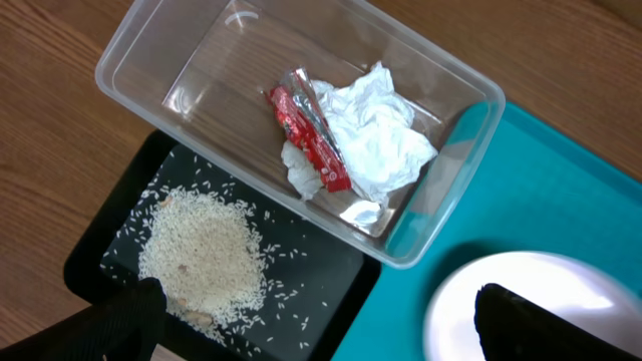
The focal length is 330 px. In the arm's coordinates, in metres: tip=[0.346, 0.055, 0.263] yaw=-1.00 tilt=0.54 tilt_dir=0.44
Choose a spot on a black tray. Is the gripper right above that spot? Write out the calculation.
Black tray: at (337, 272)
Where the gripper would land: (303, 230)
Offset right in the picture ≈ 0.038 m
Offset up in the picture ≈ -0.046 m
Picture right, in the arm's axes = (cos(yaw), sin(yaw)) = (cos(-1.00), sin(-1.00)) = (0.540, -0.841)
Picture up, in the arm's axes = (-sin(yaw), cos(yaw)) = (0.841, 0.540)
Move = offset right × picture right + offset up × picture up = 0.038 × (0.540, -0.841) + (-0.046) × (0.841, 0.540) = (-0.018, -0.057) m
New position = tip + move = (0.346, 0.055) + (-0.018, -0.057) = (0.328, -0.002) m
Length of the move = √((-0.018)² + (-0.057)²) = 0.060 m
Lined up (within 0.02 m)? 0.060 ≥ 0.02, so no
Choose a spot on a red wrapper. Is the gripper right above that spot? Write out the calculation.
Red wrapper: at (291, 96)
Where the gripper would land: (303, 230)
Offset right in the picture ≈ -0.015 m
Offset up in the picture ≈ 0.134 m
Picture right, in the arm's axes = (cos(yaw), sin(yaw)) = (cos(-1.00), sin(-1.00)) = (0.540, -0.841)
Picture up, in the arm's axes = (-sin(yaw), cos(yaw)) = (0.841, 0.540)
Move = offset right × picture right + offset up × picture up = -0.015 × (0.540, -0.841) + 0.134 × (0.841, 0.540) = (0.105, 0.085) m
New position = tip + move = (0.346, 0.055) + (0.105, 0.085) = (0.451, 0.140) m
Length of the move = √(0.105² + 0.085²) = 0.135 m
Lined up (within 0.02 m)? 0.135 ≥ 0.02, so no
